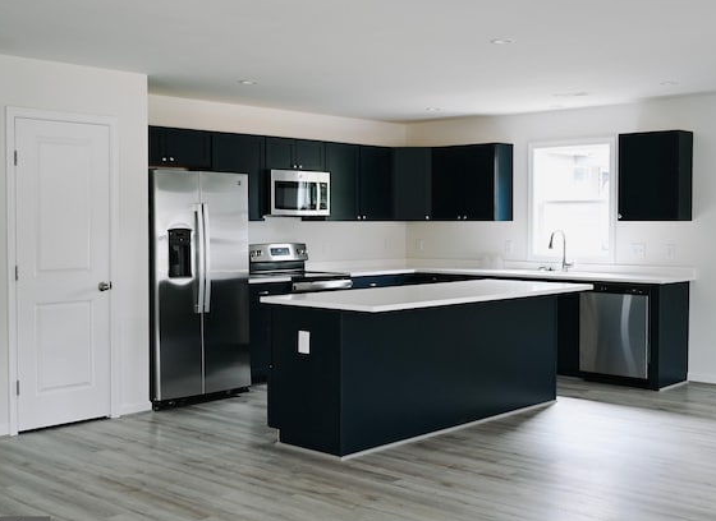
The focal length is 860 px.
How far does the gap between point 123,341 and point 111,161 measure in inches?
50.4

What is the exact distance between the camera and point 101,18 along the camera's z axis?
4.55 meters

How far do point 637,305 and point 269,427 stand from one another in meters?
3.36

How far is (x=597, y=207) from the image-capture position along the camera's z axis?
8.11 metres

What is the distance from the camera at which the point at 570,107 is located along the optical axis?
8.09 m

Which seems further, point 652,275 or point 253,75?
point 652,275

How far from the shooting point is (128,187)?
618cm

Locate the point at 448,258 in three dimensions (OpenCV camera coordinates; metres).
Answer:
(0.97, -0.02, 9.26)

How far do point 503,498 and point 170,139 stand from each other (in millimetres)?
4037

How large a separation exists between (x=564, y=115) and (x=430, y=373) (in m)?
3.74

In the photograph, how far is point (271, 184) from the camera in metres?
7.63

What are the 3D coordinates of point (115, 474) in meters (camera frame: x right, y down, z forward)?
(-1.31, 1.16, 4.71)

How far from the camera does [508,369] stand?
6.18m

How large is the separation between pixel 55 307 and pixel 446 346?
262 centimetres

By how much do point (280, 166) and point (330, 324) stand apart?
3.08m

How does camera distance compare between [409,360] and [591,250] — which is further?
[591,250]

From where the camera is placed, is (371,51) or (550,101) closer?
(371,51)

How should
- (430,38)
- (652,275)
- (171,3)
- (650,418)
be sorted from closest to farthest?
(171,3) → (430,38) → (650,418) → (652,275)

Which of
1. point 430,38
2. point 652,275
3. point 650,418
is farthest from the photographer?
point 652,275

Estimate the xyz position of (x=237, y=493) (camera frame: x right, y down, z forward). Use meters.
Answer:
(-0.61, 1.17, 4.36)

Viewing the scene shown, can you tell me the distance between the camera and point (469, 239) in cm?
907

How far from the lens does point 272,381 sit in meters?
5.38

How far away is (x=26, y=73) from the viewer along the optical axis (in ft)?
18.4
